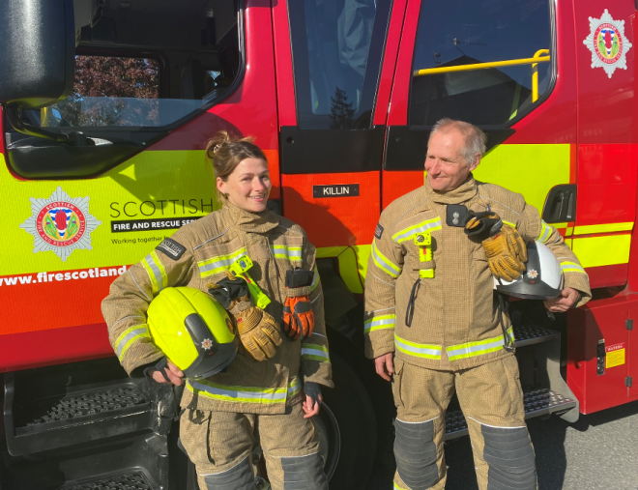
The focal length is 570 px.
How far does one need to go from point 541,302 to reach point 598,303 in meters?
0.28

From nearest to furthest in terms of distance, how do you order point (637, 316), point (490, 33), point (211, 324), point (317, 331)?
point (211, 324)
point (317, 331)
point (490, 33)
point (637, 316)

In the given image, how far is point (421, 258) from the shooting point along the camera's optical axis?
2.08 m

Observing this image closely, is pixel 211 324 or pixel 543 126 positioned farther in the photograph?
pixel 543 126

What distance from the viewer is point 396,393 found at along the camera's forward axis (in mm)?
2279

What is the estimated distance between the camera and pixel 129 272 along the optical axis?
1.77 m

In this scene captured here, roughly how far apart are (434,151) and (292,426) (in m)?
1.08

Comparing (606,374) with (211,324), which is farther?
(606,374)

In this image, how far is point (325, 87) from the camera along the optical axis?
220 cm

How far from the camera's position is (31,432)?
187 centimetres

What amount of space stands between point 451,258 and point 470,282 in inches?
4.4

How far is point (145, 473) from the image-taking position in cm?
209

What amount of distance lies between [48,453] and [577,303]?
2001mm

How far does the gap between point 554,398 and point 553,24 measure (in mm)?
1833

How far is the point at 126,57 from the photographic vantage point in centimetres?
279

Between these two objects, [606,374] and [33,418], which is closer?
[33,418]

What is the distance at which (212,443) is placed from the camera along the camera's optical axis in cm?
185

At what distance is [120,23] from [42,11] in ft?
4.26

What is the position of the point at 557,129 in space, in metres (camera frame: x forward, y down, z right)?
(2.62, -0.53, 1.09)

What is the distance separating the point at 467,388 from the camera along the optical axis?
220 centimetres

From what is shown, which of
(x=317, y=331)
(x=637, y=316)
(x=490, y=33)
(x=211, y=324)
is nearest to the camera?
(x=211, y=324)

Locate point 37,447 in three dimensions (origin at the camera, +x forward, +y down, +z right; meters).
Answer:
(1.88, 0.67, -0.93)

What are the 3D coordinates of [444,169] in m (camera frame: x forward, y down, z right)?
(2.04, -0.27, 0.45)
